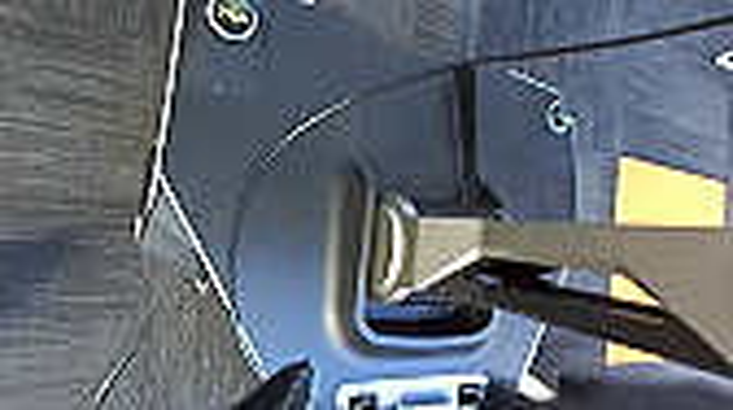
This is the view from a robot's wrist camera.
checking depth order, the jointed bar at x=569, y=246 or pixel x=333, y=346 nearer the camera? Write 'skip' for anything that's not in the picture. -> jointed bar at x=569, y=246
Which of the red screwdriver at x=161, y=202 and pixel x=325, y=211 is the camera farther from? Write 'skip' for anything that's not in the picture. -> skip
If I'm looking through this camera, how far away is pixel x=429, y=233? Report lengths in centimeters. Number only. -> 37.2
